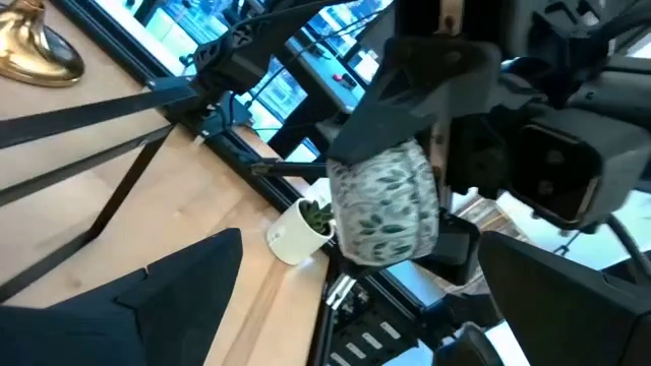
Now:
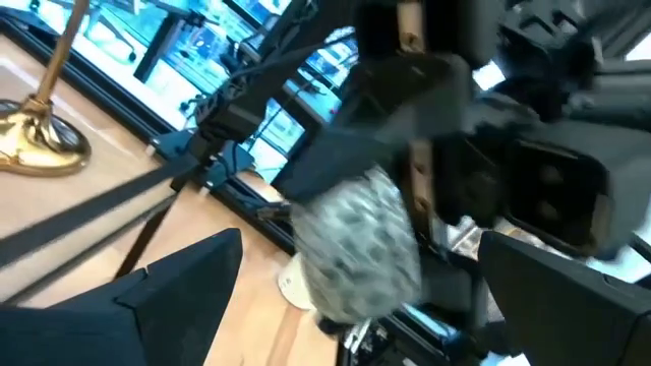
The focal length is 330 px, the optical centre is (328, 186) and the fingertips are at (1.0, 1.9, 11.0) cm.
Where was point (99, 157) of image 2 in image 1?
[92, 77]
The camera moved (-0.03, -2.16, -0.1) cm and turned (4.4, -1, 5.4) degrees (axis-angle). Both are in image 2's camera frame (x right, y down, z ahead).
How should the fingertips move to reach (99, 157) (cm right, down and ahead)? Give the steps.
Match in image 1: (92, 77)
Lens distortion: small
Corrected for the turn = (92, 77) rotated by (-4.4, 1, -5.4) degrees = (97, 127)
Parallax in y = 127 − 157 = -30 px
Pixels from centre = 127 − 186 = -59 px
Depth = (focal length × move down − pixels from centre × move ahead) / parallax = (330 × (-2.16) − (-59) × (-0.1)) / (-30) = (-712.8 − 5.9) / (-30) = -718.7 / (-30) = 24.0 cm
Right of the camera ≈ -16.9 cm
Down from the camera ≈ -2.2 cm
From the fingertips = (right, down, depth) − fingertips = (-16.9, -2.2, 24.0) − (1.0, 1.9, 11.0) = (-17.9, -4.1, 13.0) cm
Would the fingertips close on that exact spot? no
